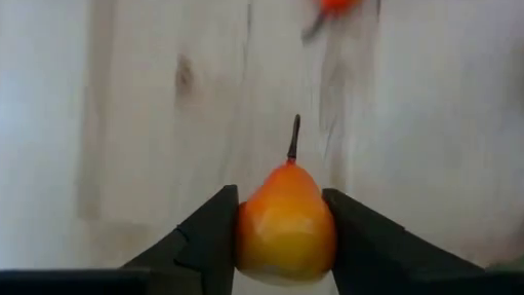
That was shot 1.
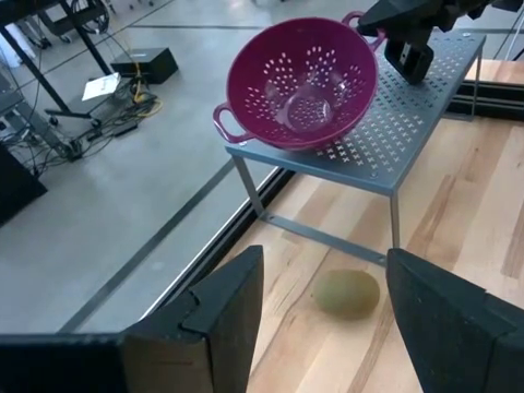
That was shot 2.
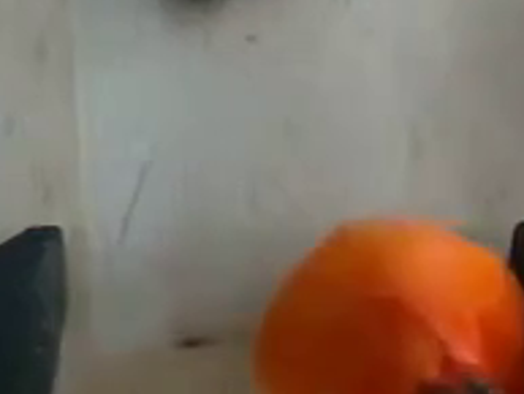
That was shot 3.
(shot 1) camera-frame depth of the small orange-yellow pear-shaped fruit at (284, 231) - 3.2 in
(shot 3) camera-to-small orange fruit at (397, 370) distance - 3.3 in
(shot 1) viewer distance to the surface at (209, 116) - 5.7 in
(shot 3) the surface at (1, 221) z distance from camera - 4.3 in
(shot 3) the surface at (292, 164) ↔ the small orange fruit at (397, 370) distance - 1.4 in
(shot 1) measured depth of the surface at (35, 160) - 5.9 in
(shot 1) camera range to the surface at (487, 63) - 5.5 in
